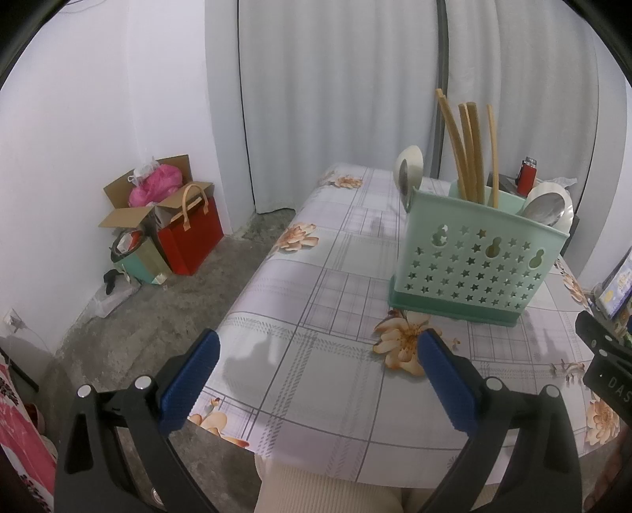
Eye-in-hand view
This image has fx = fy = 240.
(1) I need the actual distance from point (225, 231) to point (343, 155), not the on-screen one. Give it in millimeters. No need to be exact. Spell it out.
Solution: seven hundred thirty-nine millimetres
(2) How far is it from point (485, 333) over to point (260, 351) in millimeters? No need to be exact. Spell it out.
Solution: two hundred fifty-eight millimetres
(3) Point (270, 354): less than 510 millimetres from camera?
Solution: yes
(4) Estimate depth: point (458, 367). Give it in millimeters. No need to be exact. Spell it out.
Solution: seventy-two millimetres
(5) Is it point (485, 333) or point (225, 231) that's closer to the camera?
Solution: point (485, 333)
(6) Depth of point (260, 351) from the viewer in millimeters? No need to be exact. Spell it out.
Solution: two hundred thirty millimetres
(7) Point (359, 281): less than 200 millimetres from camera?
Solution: no
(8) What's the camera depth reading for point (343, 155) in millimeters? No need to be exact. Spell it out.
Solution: one thousand one hundred twenty-two millimetres
